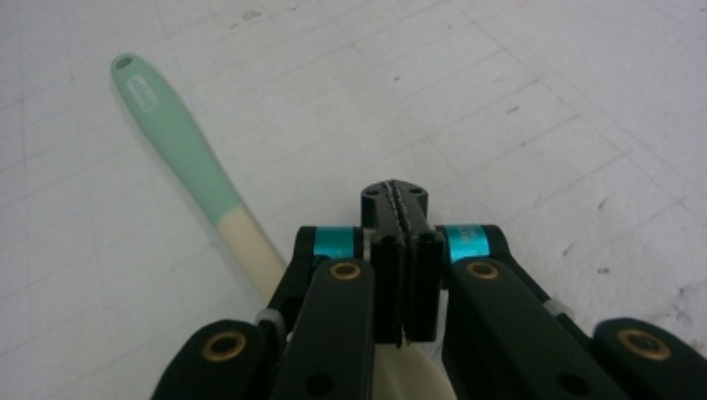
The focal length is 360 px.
Depth comparison between point (447, 182) and point (414, 200): which is farther? Answer: point (447, 182)
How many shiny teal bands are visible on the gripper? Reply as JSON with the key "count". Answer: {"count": 2}
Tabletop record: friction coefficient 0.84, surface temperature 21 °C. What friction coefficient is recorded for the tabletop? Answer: The recorded friction coefficient of the tabletop is 0.84.
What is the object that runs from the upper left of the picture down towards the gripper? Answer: It is a utensil that looks like a spatula, with a mint-green handle and a cream-coloured lower part.
Determine the distance from point (449, 134) to the spatula seen at (179, 159). Answer: 98 millimetres
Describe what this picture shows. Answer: A black robotic gripper with its jaws closed is above a mint-green and cream utensil lying on a whitish surface marked with faint lines.
